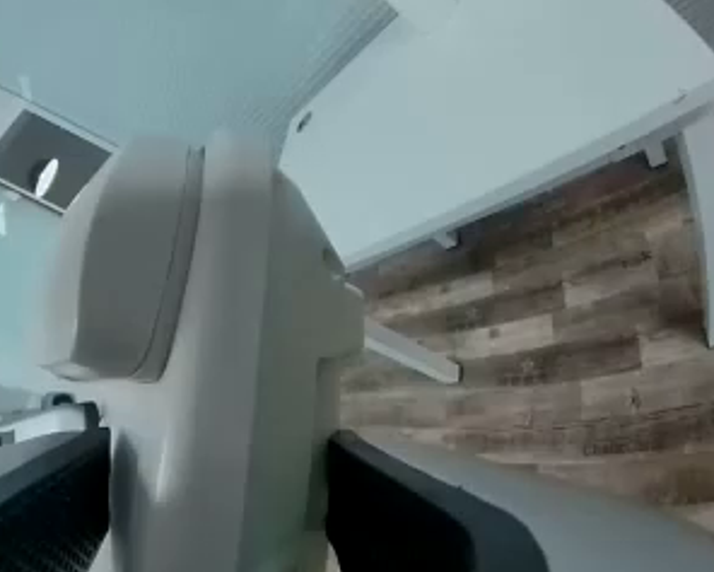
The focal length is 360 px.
Of the spot at column 13, row 298 and the spot at column 83, row 546, is the latter farther from the camera?

No

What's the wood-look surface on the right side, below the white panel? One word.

Floor

How far from the camera would you say the spot at column 408, row 317 is? Roughly is fine.

Its depth is about 1.34 m.

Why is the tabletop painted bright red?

It isn't red, it's white.

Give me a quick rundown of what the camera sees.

A large pale beige or white plastic device fills the left and centre, with dark gripper parts on either side of its lower end. Behind it on the right is a white table over brown wood-plank flooring. The upper left shows a pale blue-green surface with a dark rectangular area at the edge.

which is deeper the spot at column 459, row 257 or the spot at column 529, row 404

The spot at column 459, row 257, it's more distant.

Along the viewing direction, how far away is the point near column 227, row 360? Roughly is fine.

Approximately 0.07 m.

